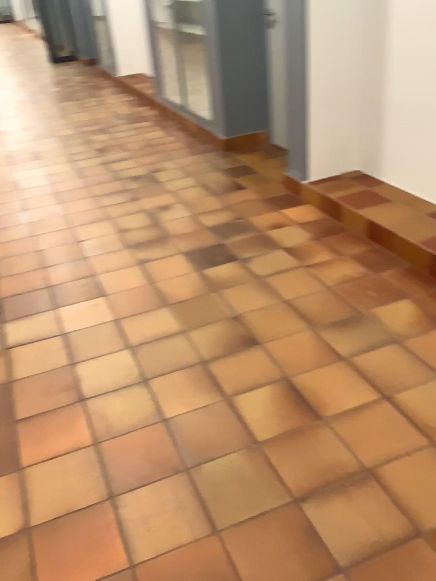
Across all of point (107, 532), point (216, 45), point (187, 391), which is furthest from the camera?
point (216, 45)

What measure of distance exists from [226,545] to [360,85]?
9.59 ft

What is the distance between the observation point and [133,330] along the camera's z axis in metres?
2.54

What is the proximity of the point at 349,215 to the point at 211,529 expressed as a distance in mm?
2183

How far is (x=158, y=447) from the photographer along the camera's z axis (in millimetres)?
1898

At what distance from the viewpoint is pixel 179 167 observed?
4.56 meters

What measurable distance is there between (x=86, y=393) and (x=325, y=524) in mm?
1040

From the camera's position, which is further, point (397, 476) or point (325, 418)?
point (325, 418)

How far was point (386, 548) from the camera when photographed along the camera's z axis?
1.49m

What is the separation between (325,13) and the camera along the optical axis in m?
3.26

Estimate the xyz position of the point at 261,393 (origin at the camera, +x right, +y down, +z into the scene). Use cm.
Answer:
(16, 38, 209)

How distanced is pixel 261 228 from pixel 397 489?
6.53 feet

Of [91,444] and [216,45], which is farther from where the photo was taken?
[216,45]

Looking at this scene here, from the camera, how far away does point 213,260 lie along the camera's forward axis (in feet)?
10.1

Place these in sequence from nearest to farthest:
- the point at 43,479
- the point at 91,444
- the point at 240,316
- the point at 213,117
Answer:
the point at 43,479 → the point at 91,444 → the point at 240,316 → the point at 213,117

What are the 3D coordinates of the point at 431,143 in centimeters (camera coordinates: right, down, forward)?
(115, -79, 307)

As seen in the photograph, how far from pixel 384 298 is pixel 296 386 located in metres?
0.74

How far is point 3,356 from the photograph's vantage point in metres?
2.44

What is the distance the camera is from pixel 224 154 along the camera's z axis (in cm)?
474

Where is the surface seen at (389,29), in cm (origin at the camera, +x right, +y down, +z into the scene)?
(96, -146, 321)

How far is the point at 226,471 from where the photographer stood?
1780 millimetres

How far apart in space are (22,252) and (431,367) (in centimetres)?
241

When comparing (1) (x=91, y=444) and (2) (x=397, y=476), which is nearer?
(2) (x=397, y=476)
